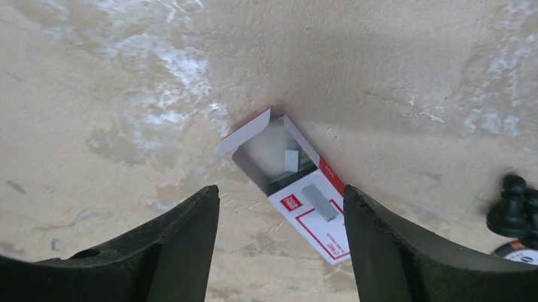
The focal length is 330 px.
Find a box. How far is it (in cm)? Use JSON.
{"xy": [275, 156], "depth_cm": 19.2}
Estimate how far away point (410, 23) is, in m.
0.147
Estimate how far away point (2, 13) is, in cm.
16.6
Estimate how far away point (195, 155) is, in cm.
19.8
